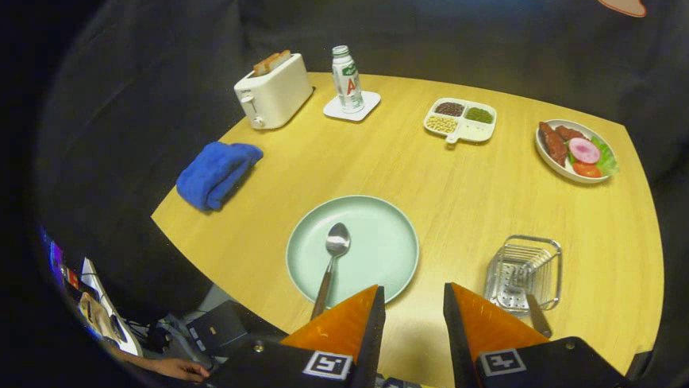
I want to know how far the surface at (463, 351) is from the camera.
7.3 centimeters
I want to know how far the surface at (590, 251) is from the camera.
25.9 centimeters
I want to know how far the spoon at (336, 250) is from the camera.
38.2 centimeters
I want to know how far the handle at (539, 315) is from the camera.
16.2 centimeters
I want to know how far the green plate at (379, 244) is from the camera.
38.1 centimeters
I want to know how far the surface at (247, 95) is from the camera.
59.1 centimeters
